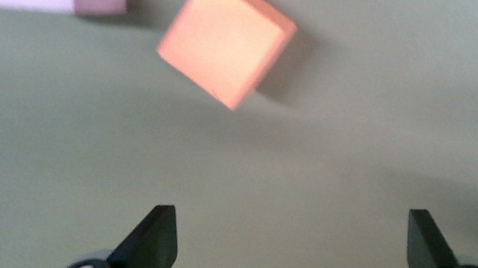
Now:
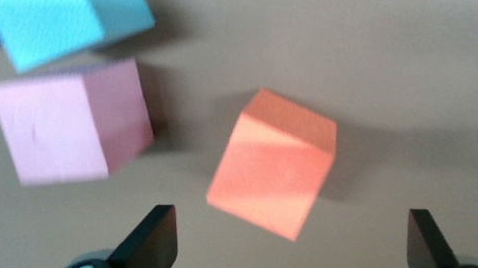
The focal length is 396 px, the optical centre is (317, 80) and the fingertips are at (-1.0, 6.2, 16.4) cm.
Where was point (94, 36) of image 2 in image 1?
out of view
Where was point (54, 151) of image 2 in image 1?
out of view
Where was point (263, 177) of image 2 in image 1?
[214, 40]
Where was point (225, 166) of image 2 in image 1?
[181, 23]
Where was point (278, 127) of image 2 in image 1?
out of view
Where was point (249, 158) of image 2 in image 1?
[205, 20]
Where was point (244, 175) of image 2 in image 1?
[197, 35]
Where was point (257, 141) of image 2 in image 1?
[216, 4]
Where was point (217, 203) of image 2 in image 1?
[166, 59]
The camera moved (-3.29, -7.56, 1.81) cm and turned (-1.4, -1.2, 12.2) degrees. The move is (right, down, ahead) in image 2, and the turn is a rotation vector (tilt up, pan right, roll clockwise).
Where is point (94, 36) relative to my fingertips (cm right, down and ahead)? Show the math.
Match in image 1: out of view, so can't triangulate
Depth ≈ 21.8 cm
Right of the camera = (x − centre x) × depth / focal length = (94 − 317) × 21.8 / 396 = -12.3 cm
Down from the camera = (y − centre y) × depth / focal length = (36 − 80) × 21.8 / 396 = -2.4 cm
Offset = (right, down, depth) − fingertips = (-12.3, -2.4, 21.8) − (-1.0, 6.2, 16.4) = (-11.3, -8.6, 5.4) cm
Between the fingers? no
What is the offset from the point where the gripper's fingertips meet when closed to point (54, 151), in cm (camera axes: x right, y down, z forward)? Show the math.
Match in image 1: out of view, so can't triangulate
Depth ≈ 23.9 cm
Right of the camera ≈ -16.1 cm
Down from the camera ≈ 4.4 cm
Offset = (right, down, depth) − fingertips = (-16.1, 4.4, 23.9) − (-1.0, 6.2, 16.4) = (-15.1, -1.8, 7.5) cm
Between the fingers? no
